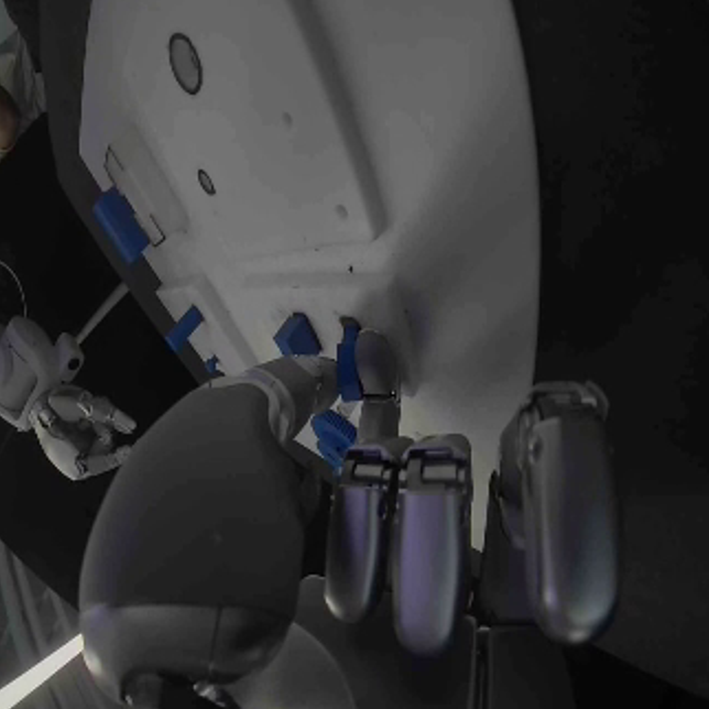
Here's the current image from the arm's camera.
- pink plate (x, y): pink plate not found
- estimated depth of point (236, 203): 13 cm
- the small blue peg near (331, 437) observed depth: 24 cm
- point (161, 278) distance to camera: 31 cm
